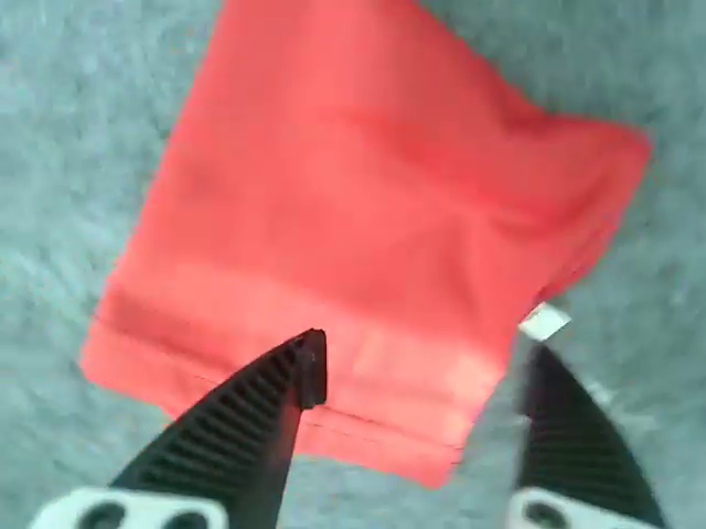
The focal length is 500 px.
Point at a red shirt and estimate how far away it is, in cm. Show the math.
Position in the image: (353, 209)
Opposite edges: (163, 154), (531, 309)
Size in the image = sqrt((531 - 163)**2 + (309 - 154)**2) = 399 px
Actual size ~ 15.2 cm
Distance from the camera = focal length * actual size / size in the image = 500 * 15.2 / 399 = 19.0 cm
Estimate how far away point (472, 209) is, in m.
0.173
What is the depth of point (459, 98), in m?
0.165
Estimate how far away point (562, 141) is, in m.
0.172
